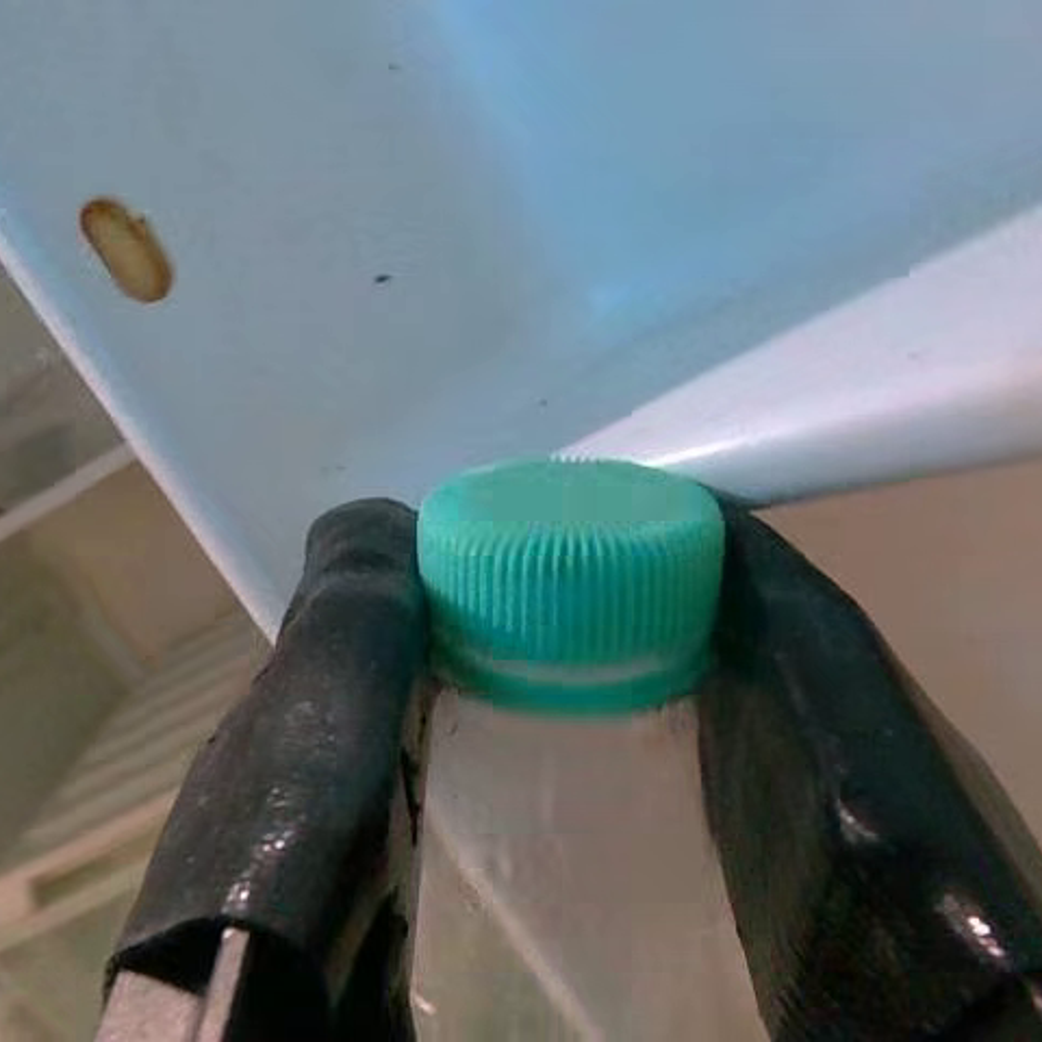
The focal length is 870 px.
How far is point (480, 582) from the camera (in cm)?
7.6
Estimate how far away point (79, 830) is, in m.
0.428
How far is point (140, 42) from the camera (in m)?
0.116
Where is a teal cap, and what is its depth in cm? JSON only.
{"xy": [574, 561], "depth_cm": 7.3}
